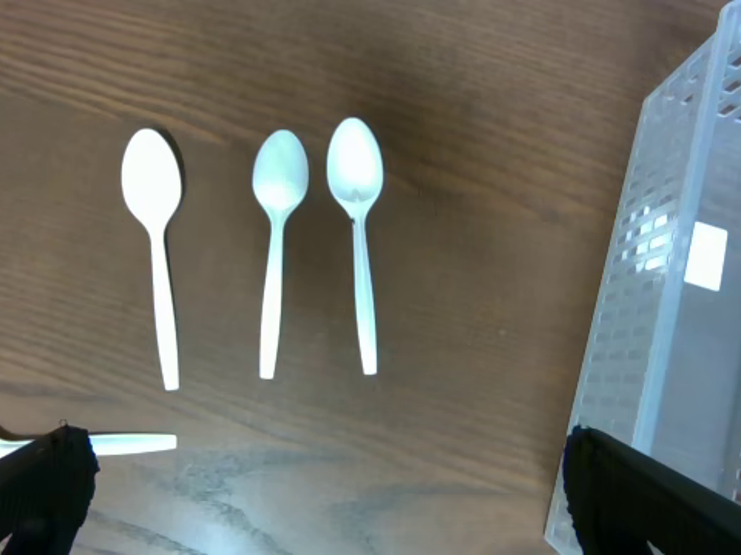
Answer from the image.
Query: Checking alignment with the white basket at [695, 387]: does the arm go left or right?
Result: Right
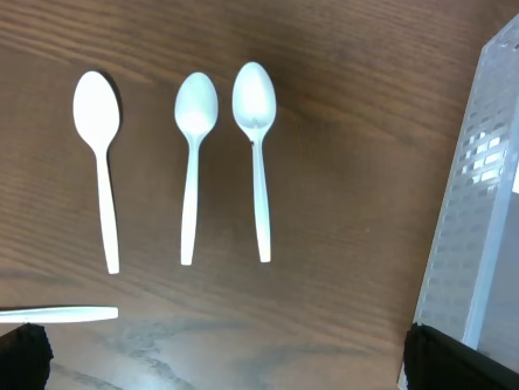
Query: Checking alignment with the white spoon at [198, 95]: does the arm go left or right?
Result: Left
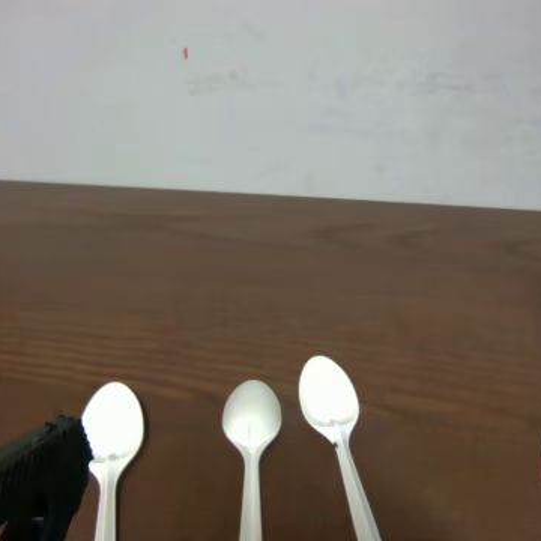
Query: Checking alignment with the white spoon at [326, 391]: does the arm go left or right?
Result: Right
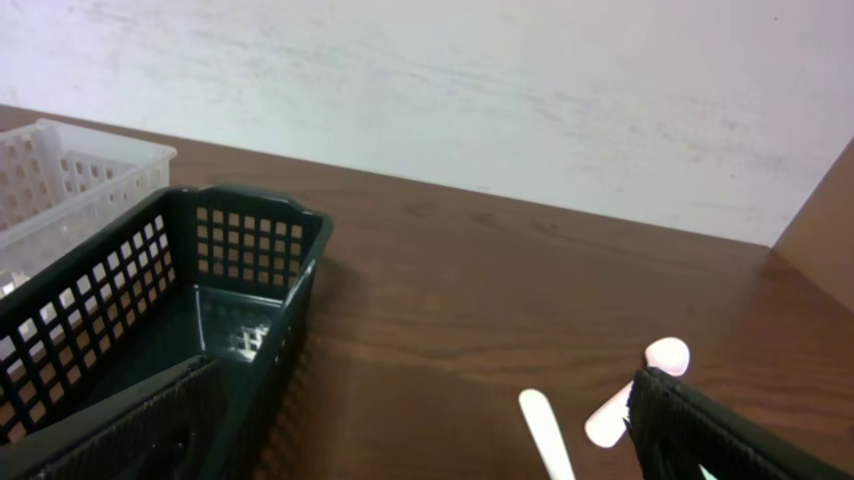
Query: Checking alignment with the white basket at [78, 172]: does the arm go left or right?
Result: Left
